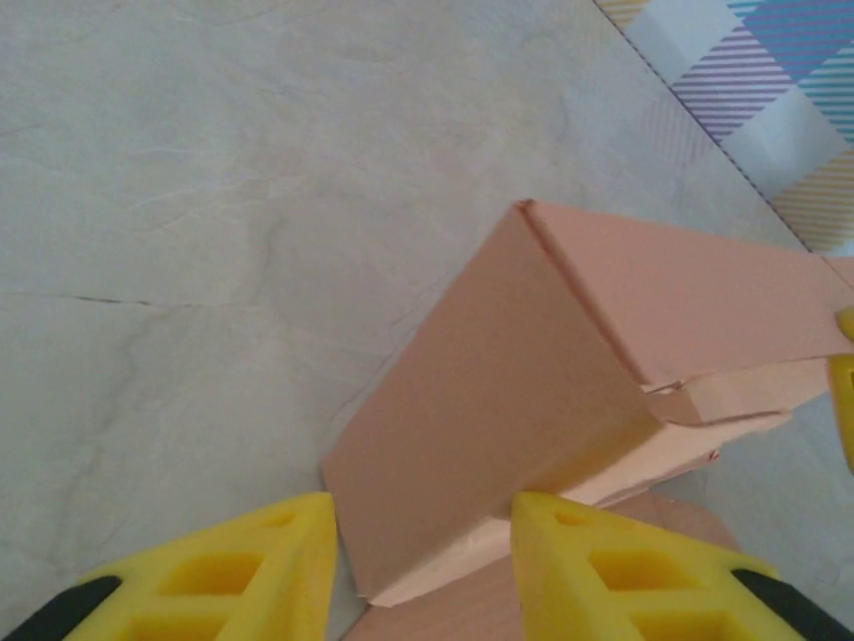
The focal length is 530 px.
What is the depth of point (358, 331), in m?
0.185
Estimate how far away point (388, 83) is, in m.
0.271
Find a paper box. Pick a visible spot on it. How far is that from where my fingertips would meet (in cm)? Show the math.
Where the fingertips would meet: at (423, 520), depth ≈ 9.3 cm
Paper box: at (601, 347), depth ≈ 7.7 cm
Ahead = object depth - fingertip depth = 7.7 - 9.3 = -1.6 cm
Right of the fingertips ≈ 2.6 cm
Down from the fingertips ≈ -3.1 cm
Distance = √(ahead² + right² + down²) = √((-1.6)² + 2.6² + (-3.1)²) = 4.4 cm
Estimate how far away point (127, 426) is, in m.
0.132
